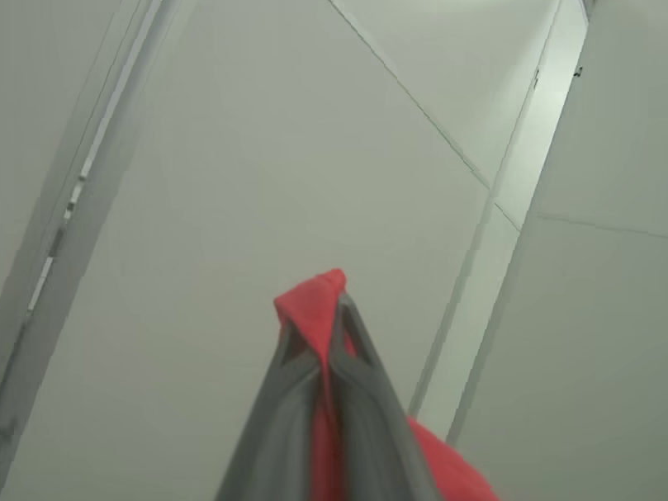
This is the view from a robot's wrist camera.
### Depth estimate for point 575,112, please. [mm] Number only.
911

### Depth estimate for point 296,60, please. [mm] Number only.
672

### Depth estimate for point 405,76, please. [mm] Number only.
830

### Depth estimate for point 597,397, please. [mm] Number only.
771

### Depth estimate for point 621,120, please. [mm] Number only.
875

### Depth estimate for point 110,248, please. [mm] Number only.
524

